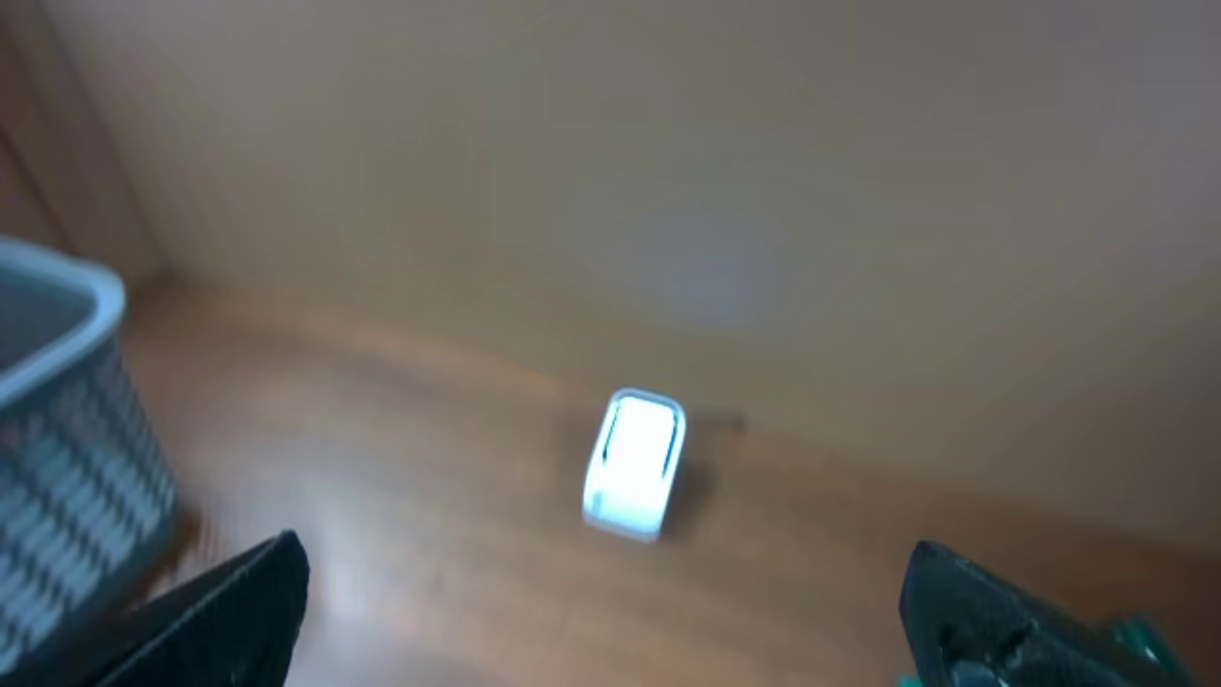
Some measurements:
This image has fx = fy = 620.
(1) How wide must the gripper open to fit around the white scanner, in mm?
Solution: approximately 90 mm
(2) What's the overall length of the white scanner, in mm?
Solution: approximately 158 mm
